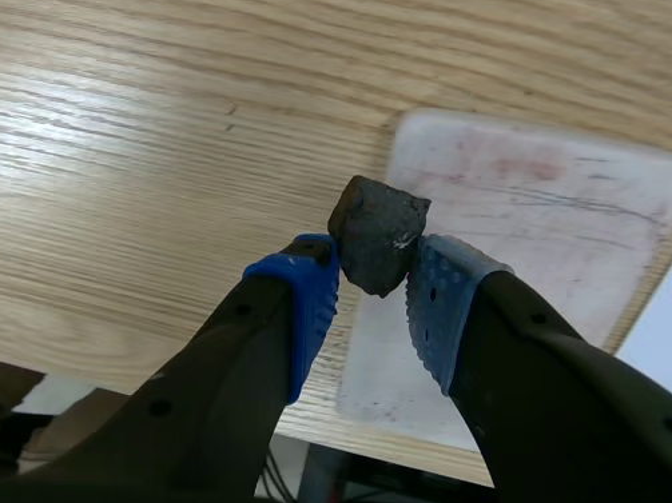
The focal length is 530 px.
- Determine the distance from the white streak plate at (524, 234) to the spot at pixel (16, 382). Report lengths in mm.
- That's roughly 730 mm.
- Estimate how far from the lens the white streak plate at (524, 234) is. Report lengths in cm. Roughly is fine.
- It's 12 cm away.
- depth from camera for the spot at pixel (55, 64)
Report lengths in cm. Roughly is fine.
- Looks like 12 cm.
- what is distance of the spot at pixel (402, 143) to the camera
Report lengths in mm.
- Around 111 mm.
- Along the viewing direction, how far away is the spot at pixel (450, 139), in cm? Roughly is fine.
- Approximately 11 cm.
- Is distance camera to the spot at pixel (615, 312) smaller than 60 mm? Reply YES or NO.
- NO
